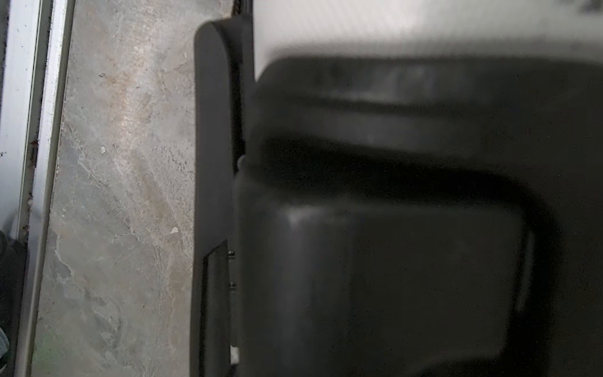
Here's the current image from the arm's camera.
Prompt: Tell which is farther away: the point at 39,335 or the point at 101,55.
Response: The point at 39,335.

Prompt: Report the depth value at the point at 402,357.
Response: 6.5cm.

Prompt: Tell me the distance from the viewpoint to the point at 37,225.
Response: 33.1cm.

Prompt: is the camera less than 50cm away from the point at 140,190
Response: Yep.

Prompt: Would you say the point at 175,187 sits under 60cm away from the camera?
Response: Yep.

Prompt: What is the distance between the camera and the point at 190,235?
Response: 33.7cm.

